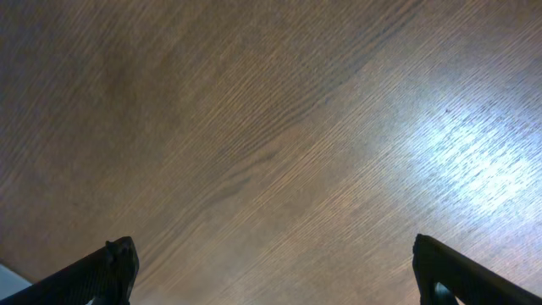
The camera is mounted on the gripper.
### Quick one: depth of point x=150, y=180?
27.6 centimetres.

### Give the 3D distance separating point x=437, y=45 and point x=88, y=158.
34.0 centimetres.

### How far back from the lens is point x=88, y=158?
27.2 centimetres.

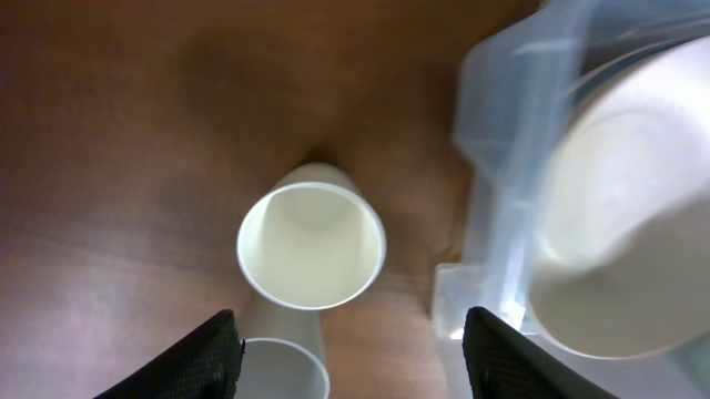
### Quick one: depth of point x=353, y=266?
22.9 centimetres.

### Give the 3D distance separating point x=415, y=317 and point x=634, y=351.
15.3 centimetres.

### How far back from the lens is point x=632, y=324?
25.3 centimetres.

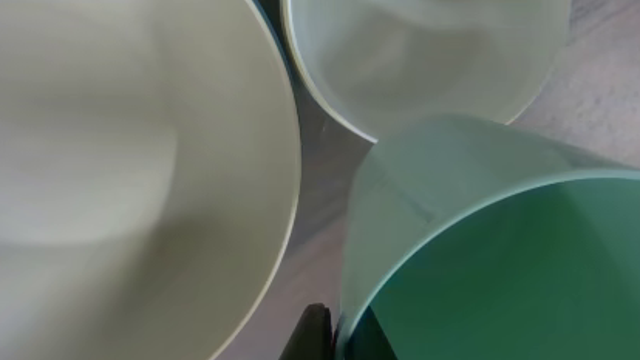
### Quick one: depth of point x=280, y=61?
18.1 centimetres.

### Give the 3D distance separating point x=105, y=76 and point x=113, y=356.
11.2 centimetres.

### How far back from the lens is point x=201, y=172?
21.8 centimetres.

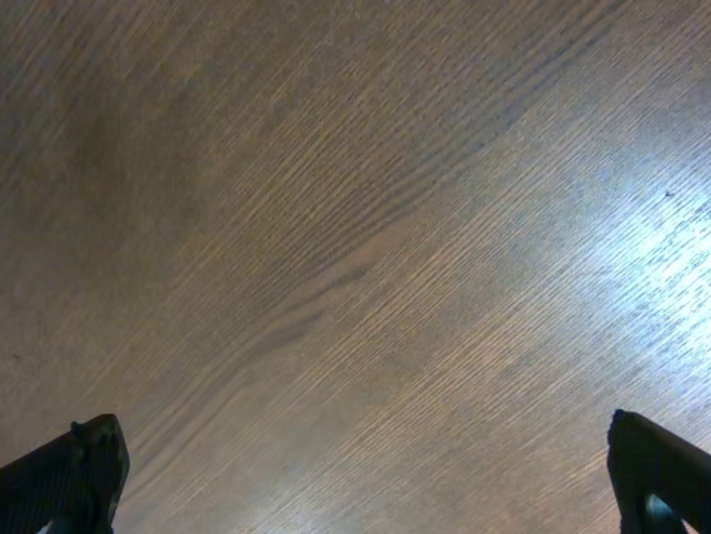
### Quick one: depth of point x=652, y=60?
22.4 centimetres.

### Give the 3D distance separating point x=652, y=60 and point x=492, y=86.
7.5 centimetres.

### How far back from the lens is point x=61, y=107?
24.9 centimetres.

